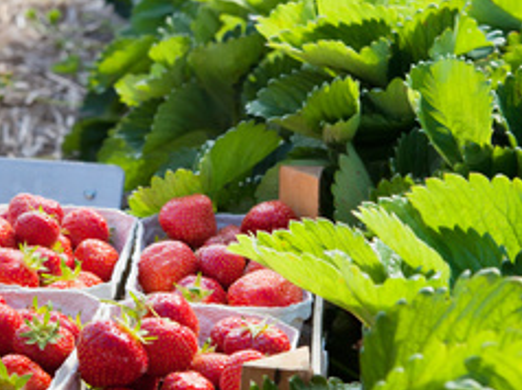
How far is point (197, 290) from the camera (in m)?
2.217
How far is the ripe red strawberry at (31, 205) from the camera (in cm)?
243.0
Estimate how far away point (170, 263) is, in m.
2.294
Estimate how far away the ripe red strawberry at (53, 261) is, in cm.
229.9
